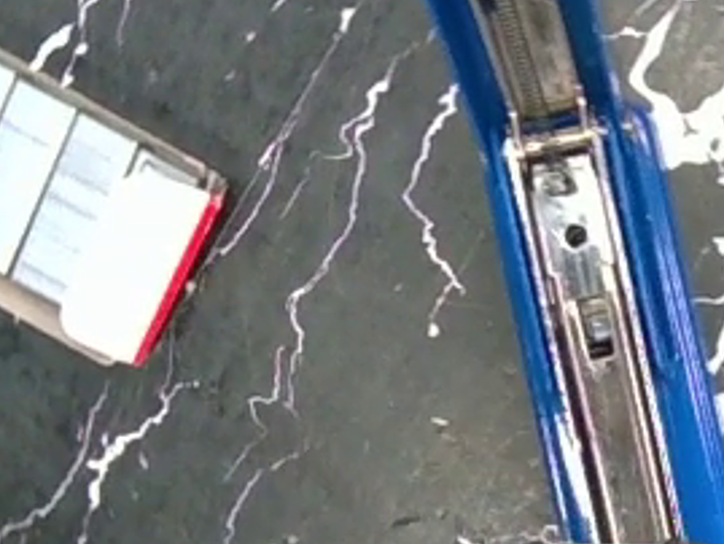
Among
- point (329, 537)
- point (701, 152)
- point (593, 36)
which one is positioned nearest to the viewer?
point (593, 36)

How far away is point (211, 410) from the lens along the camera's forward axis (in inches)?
9.53

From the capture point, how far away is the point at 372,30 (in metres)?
0.229

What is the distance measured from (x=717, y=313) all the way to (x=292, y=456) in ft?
0.288

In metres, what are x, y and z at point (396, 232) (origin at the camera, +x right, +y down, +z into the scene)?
(0.007, -0.007, 0.230)

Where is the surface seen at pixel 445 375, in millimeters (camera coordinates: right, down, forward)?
(16, 20, 228)

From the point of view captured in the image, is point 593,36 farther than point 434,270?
No

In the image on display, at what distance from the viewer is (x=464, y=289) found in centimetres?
22.6

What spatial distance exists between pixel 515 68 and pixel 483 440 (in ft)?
0.249

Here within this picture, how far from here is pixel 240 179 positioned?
0.780 ft

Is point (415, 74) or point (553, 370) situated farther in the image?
point (415, 74)

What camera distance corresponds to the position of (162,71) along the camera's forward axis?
0.789ft

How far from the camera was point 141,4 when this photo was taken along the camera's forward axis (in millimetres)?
241

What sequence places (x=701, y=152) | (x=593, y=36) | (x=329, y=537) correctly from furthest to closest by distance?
(x=329, y=537) → (x=701, y=152) → (x=593, y=36)

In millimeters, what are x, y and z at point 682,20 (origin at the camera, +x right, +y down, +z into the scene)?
(58, -46, 212)

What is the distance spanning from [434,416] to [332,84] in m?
0.065

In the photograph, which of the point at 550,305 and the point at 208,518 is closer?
the point at 550,305

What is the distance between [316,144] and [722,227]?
0.078 m

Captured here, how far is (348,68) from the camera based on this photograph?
0.756 ft

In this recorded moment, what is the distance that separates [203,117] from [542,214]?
75 mm

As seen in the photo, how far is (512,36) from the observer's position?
18.2cm

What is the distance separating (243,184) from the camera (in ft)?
0.780

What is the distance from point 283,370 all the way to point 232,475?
2.4cm
